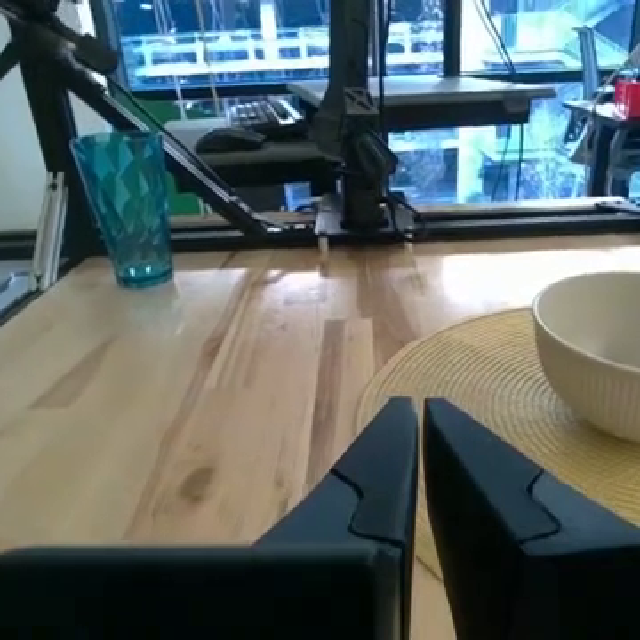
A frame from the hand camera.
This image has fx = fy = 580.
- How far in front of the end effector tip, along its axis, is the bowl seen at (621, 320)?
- 0.295 m
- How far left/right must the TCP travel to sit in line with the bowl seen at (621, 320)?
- Right: 0.172 m
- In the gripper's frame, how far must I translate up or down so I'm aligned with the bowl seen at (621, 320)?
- Down: 0.090 m
